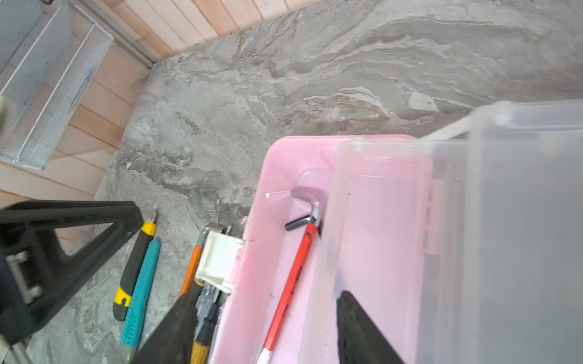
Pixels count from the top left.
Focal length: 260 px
Of the two, pixel (313, 16) and the red hex key seen at (289, 285), the one nearest the camera is the red hex key seen at (289, 285).
Pixel (37, 141) appears at a camera distance of 463 millimetres.
The Euclidean distance from the red hex key seen at (289, 285) to pixel (313, 16) measures 402 millimetres.
